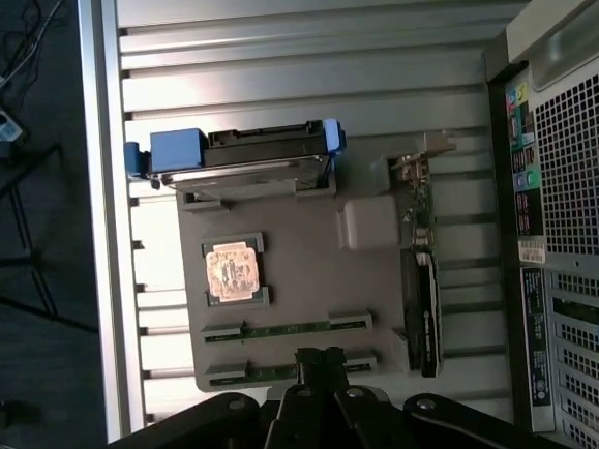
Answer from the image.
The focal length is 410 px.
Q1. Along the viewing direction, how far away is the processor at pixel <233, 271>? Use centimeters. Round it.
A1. 35

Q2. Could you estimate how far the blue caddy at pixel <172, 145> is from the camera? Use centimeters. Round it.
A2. 21

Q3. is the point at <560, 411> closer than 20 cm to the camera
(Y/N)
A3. N

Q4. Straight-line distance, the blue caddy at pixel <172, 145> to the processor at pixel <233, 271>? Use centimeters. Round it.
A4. 16

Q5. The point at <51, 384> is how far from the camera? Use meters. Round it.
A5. 1.20

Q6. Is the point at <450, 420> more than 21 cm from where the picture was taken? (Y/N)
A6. N

